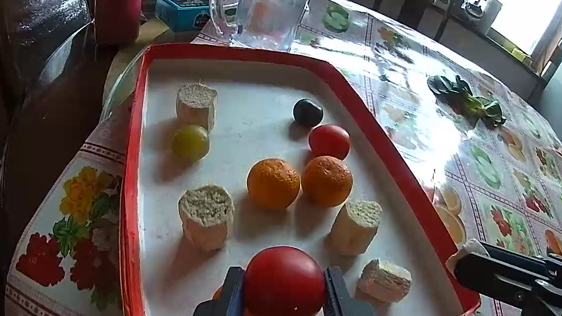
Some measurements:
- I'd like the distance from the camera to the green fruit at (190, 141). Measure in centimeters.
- Around 20.2 centimeters.
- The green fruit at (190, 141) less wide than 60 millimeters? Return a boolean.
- true
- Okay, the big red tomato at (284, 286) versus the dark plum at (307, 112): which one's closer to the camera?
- The closer one is the big red tomato.
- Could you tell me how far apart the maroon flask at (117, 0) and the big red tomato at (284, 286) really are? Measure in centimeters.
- Estimated: 42.4 centimeters.
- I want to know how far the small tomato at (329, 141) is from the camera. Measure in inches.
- Somewhere near 9.4 inches.
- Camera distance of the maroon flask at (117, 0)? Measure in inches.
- Looks like 12.2 inches.
